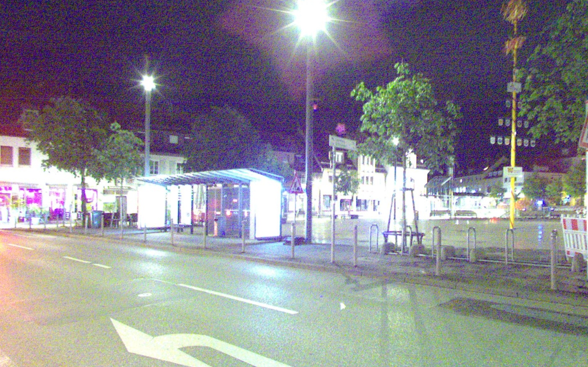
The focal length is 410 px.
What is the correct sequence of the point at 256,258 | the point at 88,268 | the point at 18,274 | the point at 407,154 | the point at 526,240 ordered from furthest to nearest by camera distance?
the point at 526,240 → the point at 407,154 → the point at 256,258 → the point at 88,268 → the point at 18,274

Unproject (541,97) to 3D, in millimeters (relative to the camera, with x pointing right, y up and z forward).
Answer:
(5208, 1759, 8384)

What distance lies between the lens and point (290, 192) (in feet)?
45.2

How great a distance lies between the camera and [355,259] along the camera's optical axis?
412 inches

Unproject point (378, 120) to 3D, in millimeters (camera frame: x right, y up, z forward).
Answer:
(2492, 1795, 11891)

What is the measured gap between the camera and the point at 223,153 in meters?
32.1

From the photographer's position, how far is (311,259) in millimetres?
10345

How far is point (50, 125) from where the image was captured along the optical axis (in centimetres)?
2692

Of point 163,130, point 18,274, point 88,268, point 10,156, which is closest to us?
point 18,274

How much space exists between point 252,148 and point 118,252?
2347 cm

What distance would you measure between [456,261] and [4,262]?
11.4m

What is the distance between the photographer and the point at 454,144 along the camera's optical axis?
11.0 m

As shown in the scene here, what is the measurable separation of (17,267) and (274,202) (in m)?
7.86

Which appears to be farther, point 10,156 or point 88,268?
point 10,156

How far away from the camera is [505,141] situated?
2239 centimetres

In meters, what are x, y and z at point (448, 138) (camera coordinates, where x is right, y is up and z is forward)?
(4.23, 1.20, 10.99)

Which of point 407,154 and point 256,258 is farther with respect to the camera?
point 407,154

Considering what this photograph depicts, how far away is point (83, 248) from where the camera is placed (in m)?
14.4

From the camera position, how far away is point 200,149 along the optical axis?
3558cm

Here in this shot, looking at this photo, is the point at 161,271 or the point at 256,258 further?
the point at 256,258

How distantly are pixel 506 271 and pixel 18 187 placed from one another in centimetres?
3793

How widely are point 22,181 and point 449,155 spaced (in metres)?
35.0

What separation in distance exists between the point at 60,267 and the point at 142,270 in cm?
219
